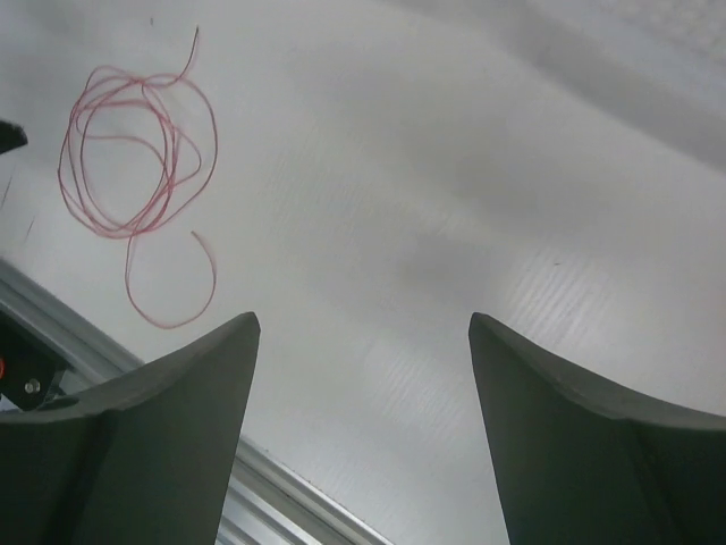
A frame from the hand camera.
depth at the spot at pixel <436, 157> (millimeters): 326
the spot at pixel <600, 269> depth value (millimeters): 305
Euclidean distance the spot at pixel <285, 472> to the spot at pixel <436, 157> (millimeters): 289
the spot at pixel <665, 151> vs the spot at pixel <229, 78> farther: spot at pixel <229, 78>
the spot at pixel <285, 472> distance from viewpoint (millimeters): 375
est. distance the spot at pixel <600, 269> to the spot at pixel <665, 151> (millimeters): 88
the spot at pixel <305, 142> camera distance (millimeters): 347
